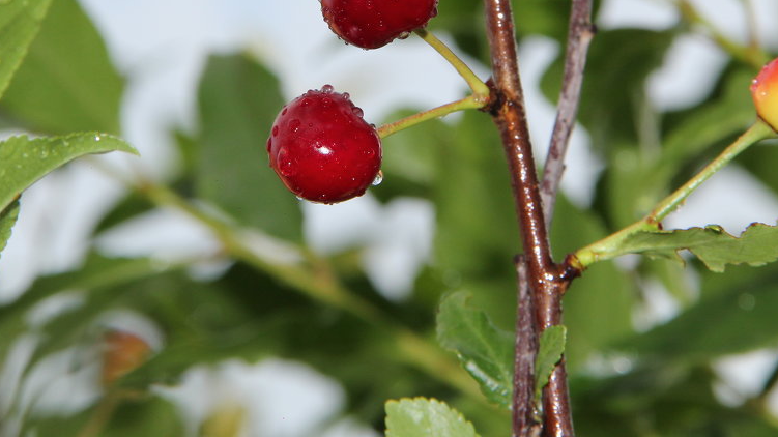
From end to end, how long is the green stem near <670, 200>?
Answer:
1.1 inches
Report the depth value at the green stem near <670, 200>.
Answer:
8.5 inches
